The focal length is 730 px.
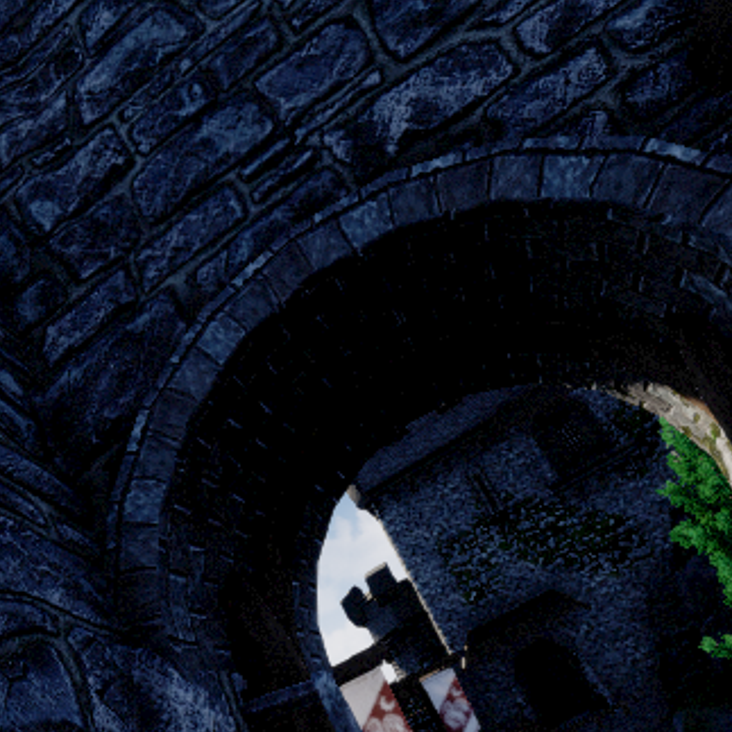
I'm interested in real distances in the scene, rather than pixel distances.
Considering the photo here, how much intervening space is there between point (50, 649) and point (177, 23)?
11.4ft

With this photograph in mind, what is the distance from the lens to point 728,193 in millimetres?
3065

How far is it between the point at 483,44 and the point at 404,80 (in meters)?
0.38

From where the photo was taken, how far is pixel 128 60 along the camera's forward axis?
445 cm

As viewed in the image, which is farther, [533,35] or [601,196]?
[533,35]

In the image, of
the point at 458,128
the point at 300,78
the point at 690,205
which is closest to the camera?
the point at 690,205

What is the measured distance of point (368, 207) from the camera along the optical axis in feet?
11.5

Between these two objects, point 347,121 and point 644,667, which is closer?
point 347,121

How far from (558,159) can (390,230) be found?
733 millimetres

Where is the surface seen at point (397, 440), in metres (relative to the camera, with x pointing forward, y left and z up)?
(37.29, -1.49, -4.07)

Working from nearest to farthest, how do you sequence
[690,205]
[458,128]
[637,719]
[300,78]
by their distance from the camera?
[690,205] → [458,128] → [300,78] → [637,719]

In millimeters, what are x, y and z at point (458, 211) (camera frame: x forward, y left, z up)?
(3388, -381, 624)

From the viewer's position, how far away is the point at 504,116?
11.6 ft

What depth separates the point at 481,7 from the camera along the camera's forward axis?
3.81 m

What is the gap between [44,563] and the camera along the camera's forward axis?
285 centimetres

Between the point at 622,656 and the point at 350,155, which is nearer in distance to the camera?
the point at 350,155

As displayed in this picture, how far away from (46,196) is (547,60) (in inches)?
108

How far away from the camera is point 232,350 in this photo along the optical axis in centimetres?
344

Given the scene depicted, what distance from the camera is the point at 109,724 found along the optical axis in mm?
2571

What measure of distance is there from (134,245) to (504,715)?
1286 inches

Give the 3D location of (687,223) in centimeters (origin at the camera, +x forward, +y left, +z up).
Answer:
(307, -121, 50)

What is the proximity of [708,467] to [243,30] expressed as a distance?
9.61 m

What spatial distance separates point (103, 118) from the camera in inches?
172
